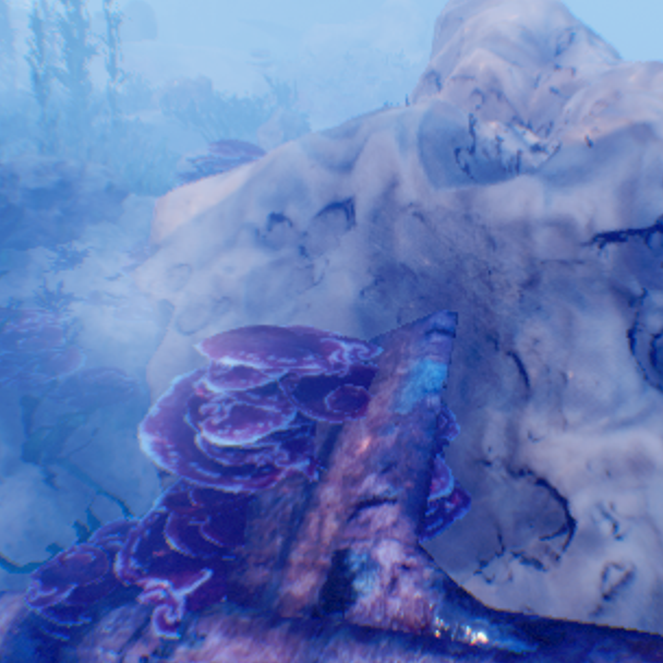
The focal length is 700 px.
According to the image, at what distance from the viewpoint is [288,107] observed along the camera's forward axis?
82.6 ft

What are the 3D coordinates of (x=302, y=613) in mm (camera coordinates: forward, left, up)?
(3840, 126, -1484)

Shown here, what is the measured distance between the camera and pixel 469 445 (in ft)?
18.3

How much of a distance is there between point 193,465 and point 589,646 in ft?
9.50

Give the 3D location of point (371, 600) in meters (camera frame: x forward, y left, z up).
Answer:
(3.55, -0.23, -1.33)

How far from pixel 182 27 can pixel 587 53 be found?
46.2m

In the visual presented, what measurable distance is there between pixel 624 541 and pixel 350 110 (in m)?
28.0

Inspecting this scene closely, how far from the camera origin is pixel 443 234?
643 centimetres

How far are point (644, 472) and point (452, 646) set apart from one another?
2.28 m

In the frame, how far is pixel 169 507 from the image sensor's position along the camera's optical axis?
491cm

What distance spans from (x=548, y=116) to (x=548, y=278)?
359 cm

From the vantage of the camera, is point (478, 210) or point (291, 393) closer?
point (291, 393)

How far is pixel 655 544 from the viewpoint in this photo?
435cm

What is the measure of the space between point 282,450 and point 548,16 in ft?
27.6

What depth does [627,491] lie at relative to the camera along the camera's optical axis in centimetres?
457

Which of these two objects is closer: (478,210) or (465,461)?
(465,461)

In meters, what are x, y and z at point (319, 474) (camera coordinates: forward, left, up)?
(4.69, 0.05, -0.92)

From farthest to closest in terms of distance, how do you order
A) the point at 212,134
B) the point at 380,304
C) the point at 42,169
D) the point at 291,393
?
1. the point at 212,134
2. the point at 42,169
3. the point at 380,304
4. the point at 291,393

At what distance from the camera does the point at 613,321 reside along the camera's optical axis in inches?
207

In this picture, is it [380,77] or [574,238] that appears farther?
[380,77]

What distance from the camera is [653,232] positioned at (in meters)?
5.63

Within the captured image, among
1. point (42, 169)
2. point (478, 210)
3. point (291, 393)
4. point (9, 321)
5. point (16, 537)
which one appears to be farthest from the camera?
point (42, 169)

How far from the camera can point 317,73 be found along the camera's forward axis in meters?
32.5
